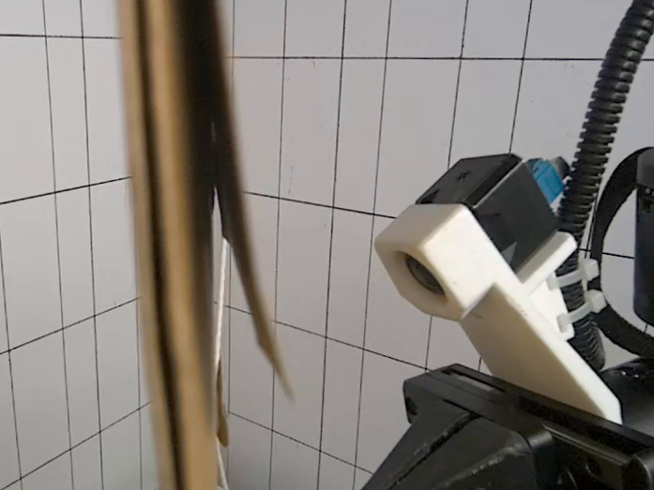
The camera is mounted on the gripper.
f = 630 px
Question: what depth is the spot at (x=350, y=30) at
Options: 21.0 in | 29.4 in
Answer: 29.4 in

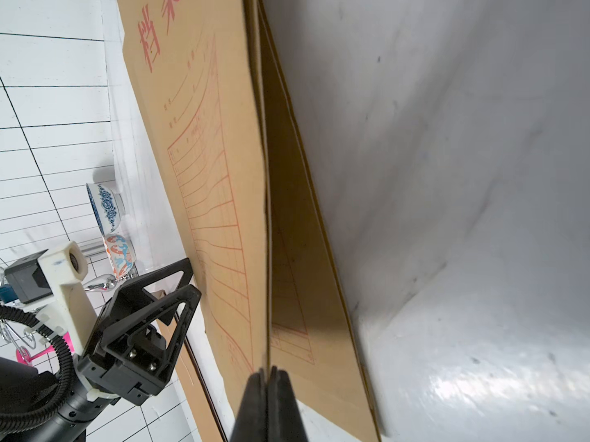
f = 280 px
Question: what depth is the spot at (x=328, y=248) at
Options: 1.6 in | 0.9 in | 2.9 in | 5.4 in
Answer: 5.4 in

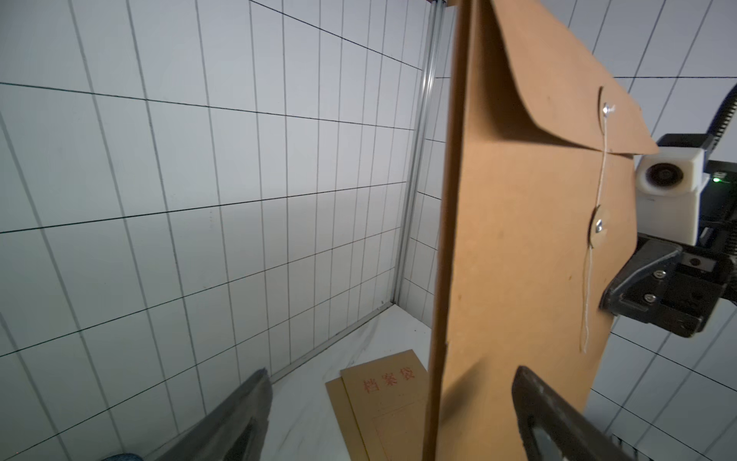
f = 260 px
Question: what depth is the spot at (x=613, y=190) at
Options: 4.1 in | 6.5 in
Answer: 6.5 in

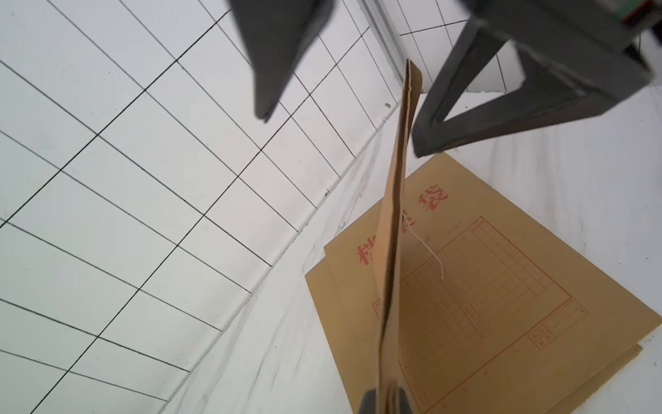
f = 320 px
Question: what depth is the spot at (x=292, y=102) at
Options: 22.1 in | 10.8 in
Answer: 22.1 in

